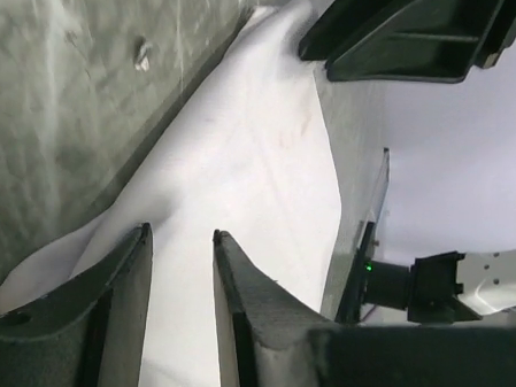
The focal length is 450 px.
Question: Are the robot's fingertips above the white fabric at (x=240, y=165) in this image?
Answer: No.

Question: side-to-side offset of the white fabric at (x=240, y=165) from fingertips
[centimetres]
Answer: 2.5 centimetres to the right, approximately.

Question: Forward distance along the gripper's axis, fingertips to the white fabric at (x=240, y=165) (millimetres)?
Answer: That'd be 67 millimetres.

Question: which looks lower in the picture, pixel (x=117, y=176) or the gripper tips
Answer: In the picture, the gripper tips appear lower than pixel (x=117, y=176).

